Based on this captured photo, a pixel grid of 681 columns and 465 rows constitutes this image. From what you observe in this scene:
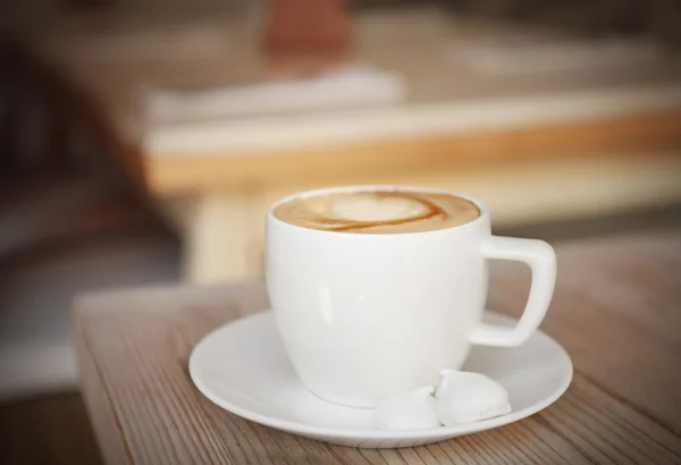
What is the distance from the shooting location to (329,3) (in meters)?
1.98

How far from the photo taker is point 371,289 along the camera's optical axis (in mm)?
440

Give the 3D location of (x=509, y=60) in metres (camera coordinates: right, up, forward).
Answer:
(0.30, 0.31, 1.66)

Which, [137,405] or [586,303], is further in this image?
[586,303]

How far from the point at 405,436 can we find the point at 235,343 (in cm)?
16

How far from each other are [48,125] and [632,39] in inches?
53.2

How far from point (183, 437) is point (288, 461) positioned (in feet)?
0.19

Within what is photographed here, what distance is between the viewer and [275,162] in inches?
43.4

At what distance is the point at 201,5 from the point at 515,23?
191cm

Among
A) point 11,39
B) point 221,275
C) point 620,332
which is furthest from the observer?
point 11,39

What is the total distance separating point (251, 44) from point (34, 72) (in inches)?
24.0

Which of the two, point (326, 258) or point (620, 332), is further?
point (620, 332)

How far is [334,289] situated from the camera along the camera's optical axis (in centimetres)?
44

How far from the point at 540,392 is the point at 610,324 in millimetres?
165

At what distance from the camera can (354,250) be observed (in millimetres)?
437

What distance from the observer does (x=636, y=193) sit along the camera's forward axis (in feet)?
4.48

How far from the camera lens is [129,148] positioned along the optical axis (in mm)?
1097

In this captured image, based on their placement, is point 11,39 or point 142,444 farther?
point 11,39

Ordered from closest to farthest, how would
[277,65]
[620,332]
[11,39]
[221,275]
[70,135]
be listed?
[620,332]
[221,275]
[277,65]
[70,135]
[11,39]

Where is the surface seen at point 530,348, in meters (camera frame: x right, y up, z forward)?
(0.10, -0.06, 0.51)

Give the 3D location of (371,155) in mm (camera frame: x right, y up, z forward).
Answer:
(37, 91, 1118)

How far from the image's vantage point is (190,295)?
0.66 meters

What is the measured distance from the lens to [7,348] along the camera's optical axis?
3.45 ft
